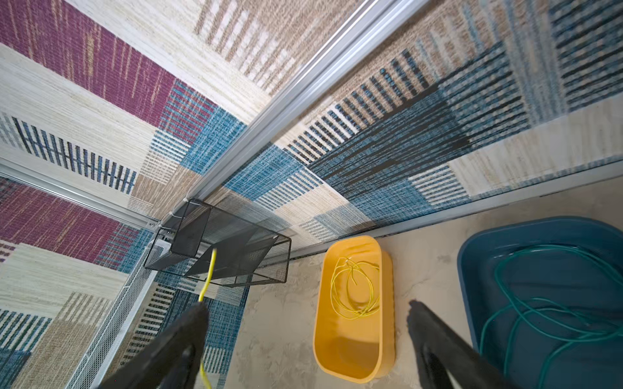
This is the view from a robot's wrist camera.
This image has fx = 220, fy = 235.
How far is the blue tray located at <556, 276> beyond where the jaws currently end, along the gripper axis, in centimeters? 14.9 cm along the approach axis.
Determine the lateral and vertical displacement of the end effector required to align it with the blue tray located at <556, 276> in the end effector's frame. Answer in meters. It's 0.335 m right and 0.138 m down.
